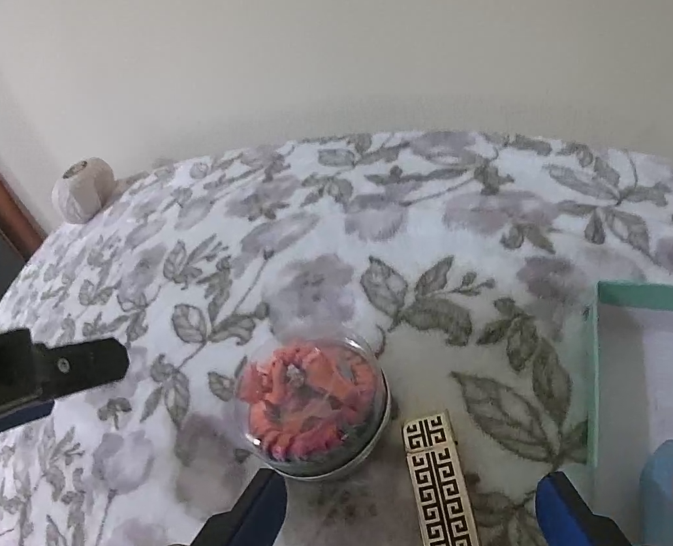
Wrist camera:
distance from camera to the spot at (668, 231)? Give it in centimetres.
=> 18.3 centimetres.
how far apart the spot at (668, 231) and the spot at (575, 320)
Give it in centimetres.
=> 10.0 centimetres.
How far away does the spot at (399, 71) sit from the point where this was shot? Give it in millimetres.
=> 352 millimetres.
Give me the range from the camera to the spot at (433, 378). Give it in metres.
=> 0.175 metres.
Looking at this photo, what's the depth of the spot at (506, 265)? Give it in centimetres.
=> 20.6 centimetres.
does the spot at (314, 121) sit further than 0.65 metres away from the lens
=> No.
